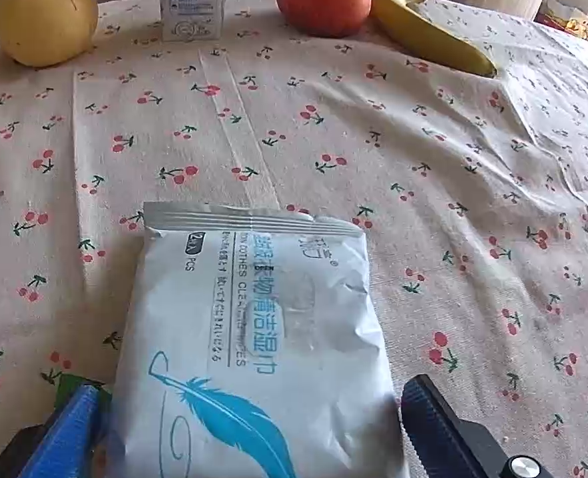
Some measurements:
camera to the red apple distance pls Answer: 27 centimeters
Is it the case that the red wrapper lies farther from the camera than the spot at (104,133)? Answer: There isn't a red wrapper in this view.
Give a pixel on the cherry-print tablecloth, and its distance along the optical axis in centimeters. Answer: (489,184), 22 centimeters
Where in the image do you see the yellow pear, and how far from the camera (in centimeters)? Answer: (44,16), 20 centimeters
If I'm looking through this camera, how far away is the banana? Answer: 29 centimeters
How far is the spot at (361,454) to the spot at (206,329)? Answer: 6 centimeters
